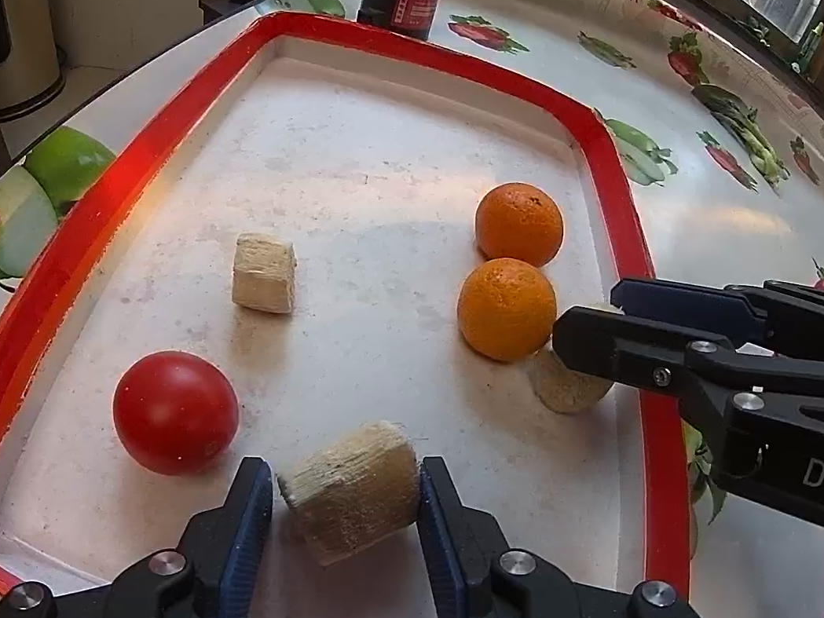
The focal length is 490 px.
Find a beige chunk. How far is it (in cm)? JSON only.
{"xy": [354, 491], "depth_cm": 10.1}
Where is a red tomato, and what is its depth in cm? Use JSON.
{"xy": [175, 407], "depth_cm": 10.9}
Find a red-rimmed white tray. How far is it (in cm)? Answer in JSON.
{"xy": [349, 140], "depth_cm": 21.6}
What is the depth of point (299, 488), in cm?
10.0
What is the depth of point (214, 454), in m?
0.116
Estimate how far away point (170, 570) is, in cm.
7.3
